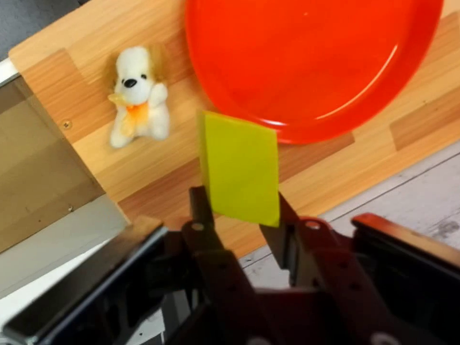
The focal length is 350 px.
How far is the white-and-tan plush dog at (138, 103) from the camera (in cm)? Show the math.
Actual span ≈ 5.9 cm
Edge pixels: (138, 46), (139, 136)
Span in pixels = √((139 − 138)² + (136 − 46)²) = 90 px
Distance = focal length × actual span ÷ span in pixels = 350 × 5.9 ÷ 90 = 22.9 cm
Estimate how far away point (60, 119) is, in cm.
25.6
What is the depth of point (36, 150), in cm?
35.2
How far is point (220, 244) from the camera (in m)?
0.114
